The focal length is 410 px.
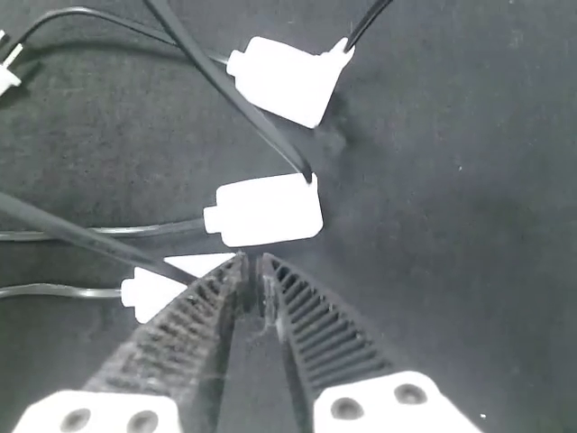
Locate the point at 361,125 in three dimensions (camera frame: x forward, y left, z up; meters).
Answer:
(0.218, -0.042, 0.045)

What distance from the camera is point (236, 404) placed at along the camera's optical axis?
0.196 m

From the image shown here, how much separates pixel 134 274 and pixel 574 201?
0.754 feet

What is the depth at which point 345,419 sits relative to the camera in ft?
0.247

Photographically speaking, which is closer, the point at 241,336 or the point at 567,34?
the point at 241,336

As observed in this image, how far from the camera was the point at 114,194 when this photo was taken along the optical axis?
20.8 cm

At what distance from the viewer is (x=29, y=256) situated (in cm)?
20.2

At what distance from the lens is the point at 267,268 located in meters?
0.127

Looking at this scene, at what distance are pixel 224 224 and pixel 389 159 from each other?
9.3 centimetres

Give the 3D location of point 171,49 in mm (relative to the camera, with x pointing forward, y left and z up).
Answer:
(221, 60, 86)

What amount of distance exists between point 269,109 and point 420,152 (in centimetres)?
8.3

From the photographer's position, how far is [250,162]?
213 millimetres

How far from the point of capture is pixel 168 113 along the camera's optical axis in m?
0.215

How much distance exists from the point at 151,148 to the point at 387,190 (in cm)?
12.4

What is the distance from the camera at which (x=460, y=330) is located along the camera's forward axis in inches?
8.04

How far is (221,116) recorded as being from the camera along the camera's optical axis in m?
0.216

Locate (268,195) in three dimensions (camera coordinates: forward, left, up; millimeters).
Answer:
(192, 7, 7)

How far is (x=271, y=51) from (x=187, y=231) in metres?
0.098
